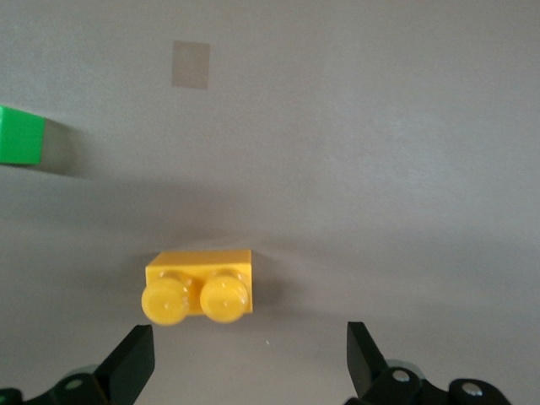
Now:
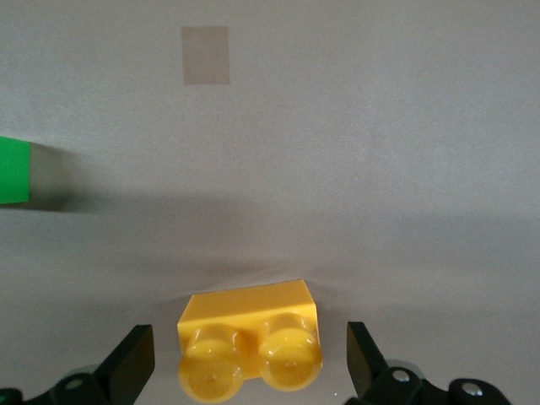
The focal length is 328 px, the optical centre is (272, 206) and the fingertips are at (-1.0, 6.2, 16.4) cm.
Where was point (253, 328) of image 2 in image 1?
[202, 276]
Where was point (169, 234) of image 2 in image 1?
[148, 202]
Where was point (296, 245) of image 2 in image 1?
[247, 221]
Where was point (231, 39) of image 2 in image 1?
[212, 54]
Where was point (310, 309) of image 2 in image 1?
[247, 267]
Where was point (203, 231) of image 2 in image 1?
[175, 203]
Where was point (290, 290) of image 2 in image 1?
[237, 254]
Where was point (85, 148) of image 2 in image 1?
[88, 128]
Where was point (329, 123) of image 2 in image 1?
[283, 129]
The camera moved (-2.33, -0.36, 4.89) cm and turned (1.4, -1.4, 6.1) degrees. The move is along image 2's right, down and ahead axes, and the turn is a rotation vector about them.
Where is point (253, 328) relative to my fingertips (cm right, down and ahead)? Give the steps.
Match in image 1: (202, 276)
Lens distortion: small
With the camera's turn undone = (202, 276) rotated by (-1.4, 1.4, -6.1) degrees = (218, 291)
Disparity in y = 291 − 328 = -37 px
Pixels from centre = 291 − 206 = 85 px
Depth = (focal length × move down − pixels from centre × move ahead) ÷ disparity = (328 × (-0.36) − 85 × 4.89) ÷ (-37) = (-118.08 − 415.65) ÷ (-37) = -533.73 ÷ (-37) = 14.4 cm
Right of the camera = (x − centre x) × depth ÷ focal length = (253 − 272) × 14.4 ÷ 328 = -0.8 cm
Down from the camera = (y − centre y) × depth ÷ focal length = (328 − 206) × 14.4 ÷ 328 = 5.4 cm
From the fingertips = (right, down, depth) − fingertips = (-0.8, 5.4, 14.4) − (-1.0, 6.2, 16.4) = (0.2, -0.8, -2.0) cm
Is that point where the fingertips would close? maybe
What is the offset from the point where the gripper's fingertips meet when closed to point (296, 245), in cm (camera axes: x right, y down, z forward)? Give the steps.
Match in image 1: (247, 221)
Lens distortion: small
With the camera's turn undone = (247, 221) rotated by (-1.4, 1.4, -6.1) degrees = (257, 231)
Disparity in x = 257 − 296 = -39 px
Pixels from centre = 257 − 272 = -15 px
Depth = (focal length × move right − pixels from centre × move ahead) ÷ disparity = (328 × (-2.33) − (-15) × 4.89) ÷ (-39) = (-764.24 − (-73.35)) ÷ (-39) = -690.89 ÷ (-39) = 17.7 cm
Right of the camera = (x − centre x) × depth ÷ focal length = (296 − 272) × 17.7 ÷ 328 = 1.3 cm
Down from the camera = (y − centre y) × depth ÷ focal length = (245 − 206) × 17.7 ÷ 328 = 2.1 cm
From the fingertips = (right, down, depth) − fingertips = (1.3, 2.1, 17.7) − (-1.0, 6.2, 16.4) = (2.3, -4.1, 1.3) cm
Is that point where the fingertips would close? no
